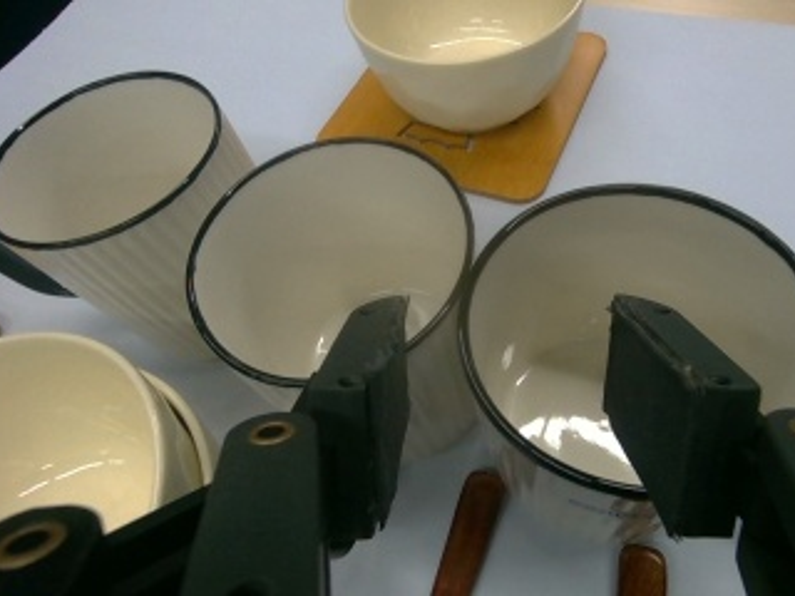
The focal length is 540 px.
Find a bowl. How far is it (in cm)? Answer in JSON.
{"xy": [453, 65], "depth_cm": 23.6}
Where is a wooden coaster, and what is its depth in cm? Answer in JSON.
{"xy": [500, 160], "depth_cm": 29.0}
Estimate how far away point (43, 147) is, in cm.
21.0
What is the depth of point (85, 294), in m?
0.197
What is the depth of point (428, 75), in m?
0.244
